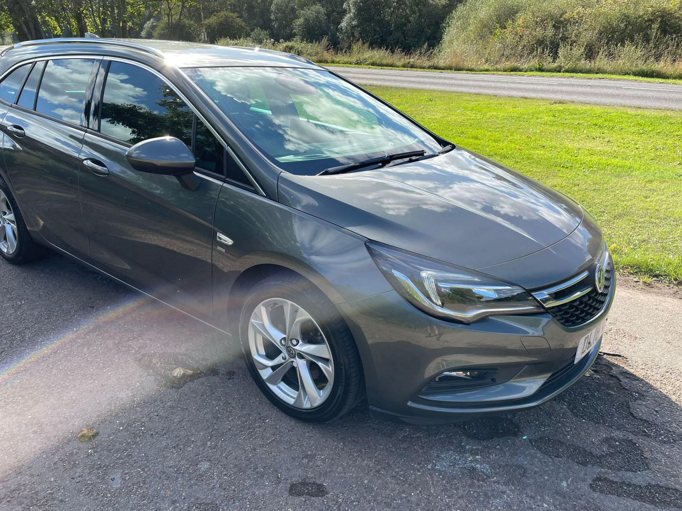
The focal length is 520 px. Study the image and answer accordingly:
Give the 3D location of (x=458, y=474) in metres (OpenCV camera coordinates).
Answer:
(0.51, 0.95, 2.24)

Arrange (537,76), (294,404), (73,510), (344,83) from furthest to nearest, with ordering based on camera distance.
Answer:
(537,76), (344,83), (294,404), (73,510)

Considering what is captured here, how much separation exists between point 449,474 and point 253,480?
84 cm

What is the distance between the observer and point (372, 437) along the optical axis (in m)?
2.46

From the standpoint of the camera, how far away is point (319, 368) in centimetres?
244

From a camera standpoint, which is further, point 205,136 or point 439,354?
point 205,136

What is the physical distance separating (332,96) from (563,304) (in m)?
2.06

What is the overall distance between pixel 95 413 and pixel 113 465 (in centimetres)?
41

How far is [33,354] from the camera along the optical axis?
10.0ft

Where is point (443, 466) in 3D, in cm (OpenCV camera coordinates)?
(45, 93, 229)

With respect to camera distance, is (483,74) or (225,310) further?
(483,74)

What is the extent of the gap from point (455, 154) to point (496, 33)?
1055 inches

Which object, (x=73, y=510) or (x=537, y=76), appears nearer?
(x=73, y=510)

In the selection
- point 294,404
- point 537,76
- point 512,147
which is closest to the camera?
point 294,404

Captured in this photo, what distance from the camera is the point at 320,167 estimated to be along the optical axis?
2640 mm

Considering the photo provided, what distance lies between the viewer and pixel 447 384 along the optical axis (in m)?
2.14

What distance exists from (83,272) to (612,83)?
54.4 feet

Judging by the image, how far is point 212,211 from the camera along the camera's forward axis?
8.46 feet

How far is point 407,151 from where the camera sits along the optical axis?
10.3 ft

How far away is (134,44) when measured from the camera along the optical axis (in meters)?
3.27

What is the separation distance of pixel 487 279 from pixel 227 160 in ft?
4.54

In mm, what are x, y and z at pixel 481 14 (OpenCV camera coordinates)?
(7867, -13483, 28834)

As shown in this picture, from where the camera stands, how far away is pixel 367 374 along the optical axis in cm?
222
